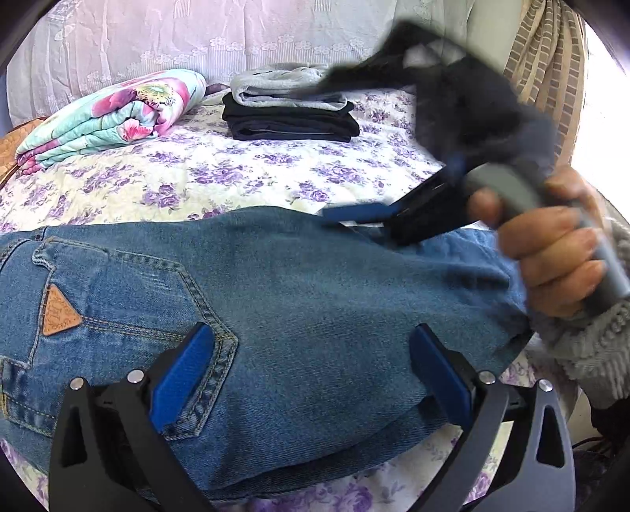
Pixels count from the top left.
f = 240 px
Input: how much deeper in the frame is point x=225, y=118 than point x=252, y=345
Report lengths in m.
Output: 0.246 meters
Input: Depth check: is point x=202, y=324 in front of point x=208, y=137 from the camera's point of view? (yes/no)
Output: Yes
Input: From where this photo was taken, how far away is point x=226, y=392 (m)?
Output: 0.084 meters
